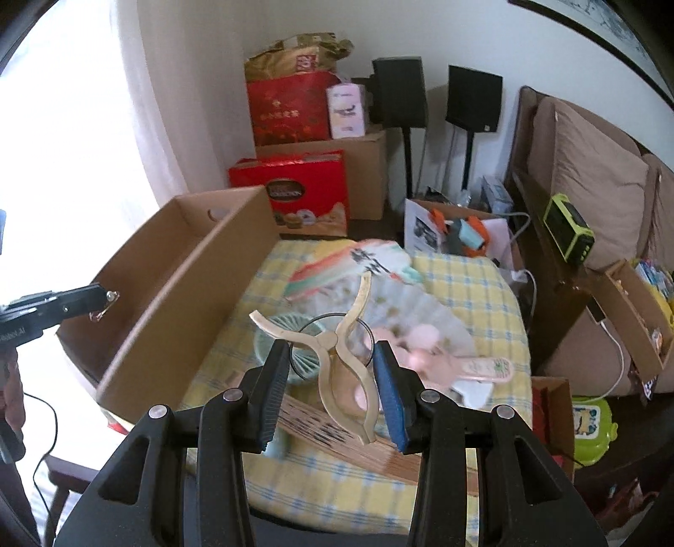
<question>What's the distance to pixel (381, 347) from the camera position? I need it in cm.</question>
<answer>11.0</answer>
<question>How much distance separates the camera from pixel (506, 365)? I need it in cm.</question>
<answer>22.4</answer>
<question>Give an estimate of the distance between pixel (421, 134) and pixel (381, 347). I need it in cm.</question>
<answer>103.0</answer>
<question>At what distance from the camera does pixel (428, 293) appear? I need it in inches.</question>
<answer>13.1</answer>
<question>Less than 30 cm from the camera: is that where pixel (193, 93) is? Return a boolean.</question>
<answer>False</answer>
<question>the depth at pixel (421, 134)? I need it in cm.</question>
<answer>87.0</answer>
